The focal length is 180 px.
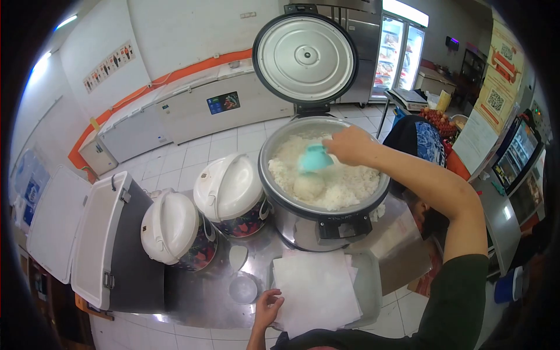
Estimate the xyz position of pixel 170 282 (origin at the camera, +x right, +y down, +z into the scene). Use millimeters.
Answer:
(-480, 416, 565)

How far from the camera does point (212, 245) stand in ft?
1.921

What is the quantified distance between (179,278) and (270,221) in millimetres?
460

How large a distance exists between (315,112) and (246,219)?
0.434 meters

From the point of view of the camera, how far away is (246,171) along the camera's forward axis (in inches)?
22.48

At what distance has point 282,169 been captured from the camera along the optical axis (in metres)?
0.460

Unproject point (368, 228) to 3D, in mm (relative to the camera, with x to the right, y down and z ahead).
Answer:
(184, 96, 350)

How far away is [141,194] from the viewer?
0.491 meters

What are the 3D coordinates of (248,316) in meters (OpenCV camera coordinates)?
(-0.121, 0.462, 0.491)

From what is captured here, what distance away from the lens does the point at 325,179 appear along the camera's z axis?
0.498m

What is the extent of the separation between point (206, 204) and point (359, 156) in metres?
0.435

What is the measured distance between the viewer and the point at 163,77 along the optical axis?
214.5 centimetres

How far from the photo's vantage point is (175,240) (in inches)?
17.56

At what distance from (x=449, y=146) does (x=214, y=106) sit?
248.9 centimetres

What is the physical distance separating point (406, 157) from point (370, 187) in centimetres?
15.4

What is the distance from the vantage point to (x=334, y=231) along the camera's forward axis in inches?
13.96

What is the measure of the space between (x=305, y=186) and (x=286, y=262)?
302mm

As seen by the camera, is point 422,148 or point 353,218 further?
point 422,148

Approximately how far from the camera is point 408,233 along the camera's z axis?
4.304ft
